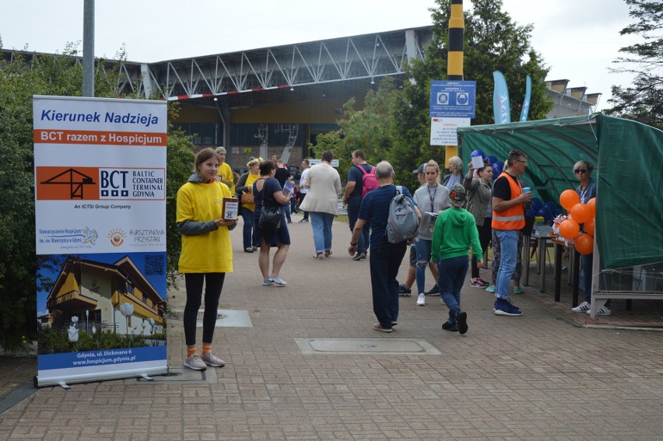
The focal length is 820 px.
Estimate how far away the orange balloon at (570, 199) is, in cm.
1047.7
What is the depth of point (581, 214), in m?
9.84
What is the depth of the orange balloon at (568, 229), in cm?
984.4
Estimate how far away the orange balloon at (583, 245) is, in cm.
986.7
